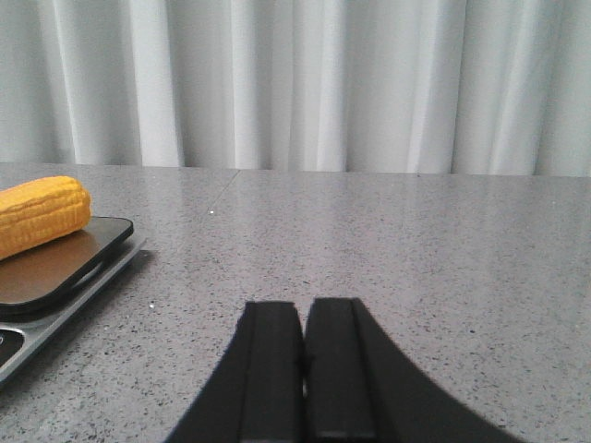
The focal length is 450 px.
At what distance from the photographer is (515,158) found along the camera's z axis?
701 mm

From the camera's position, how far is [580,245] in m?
0.454

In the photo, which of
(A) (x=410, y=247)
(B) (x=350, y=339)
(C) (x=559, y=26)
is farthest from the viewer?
(C) (x=559, y=26)

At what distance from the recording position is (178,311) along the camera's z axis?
33.1 centimetres

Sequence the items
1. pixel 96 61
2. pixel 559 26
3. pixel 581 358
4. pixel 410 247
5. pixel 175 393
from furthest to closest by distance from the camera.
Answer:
pixel 96 61 → pixel 559 26 → pixel 410 247 → pixel 581 358 → pixel 175 393

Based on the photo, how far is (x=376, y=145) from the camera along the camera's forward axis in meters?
0.718

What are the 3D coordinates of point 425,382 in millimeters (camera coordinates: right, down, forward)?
(22, 28, 74)

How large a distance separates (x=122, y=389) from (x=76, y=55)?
587mm

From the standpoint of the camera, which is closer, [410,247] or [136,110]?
[410,247]

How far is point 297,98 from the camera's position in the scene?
699mm

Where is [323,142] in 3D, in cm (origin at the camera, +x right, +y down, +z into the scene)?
(4.8, -10.6, 70.8)

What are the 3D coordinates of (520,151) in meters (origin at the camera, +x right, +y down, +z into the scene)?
(0.347, -0.090, 0.698)

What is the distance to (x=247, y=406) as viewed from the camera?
7.1 centimetres

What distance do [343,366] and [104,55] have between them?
740 millimetres

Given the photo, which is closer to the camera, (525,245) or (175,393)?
(175,393)

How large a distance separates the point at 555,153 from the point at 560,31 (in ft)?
0.578

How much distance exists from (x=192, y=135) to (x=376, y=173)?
0.982 ft

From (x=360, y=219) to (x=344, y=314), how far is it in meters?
0.417

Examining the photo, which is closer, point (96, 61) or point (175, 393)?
point (175, 393)

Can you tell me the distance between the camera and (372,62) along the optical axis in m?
0.675

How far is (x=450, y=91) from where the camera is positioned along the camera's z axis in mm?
673

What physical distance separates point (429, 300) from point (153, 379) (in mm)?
208

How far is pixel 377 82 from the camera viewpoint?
2.250 ft
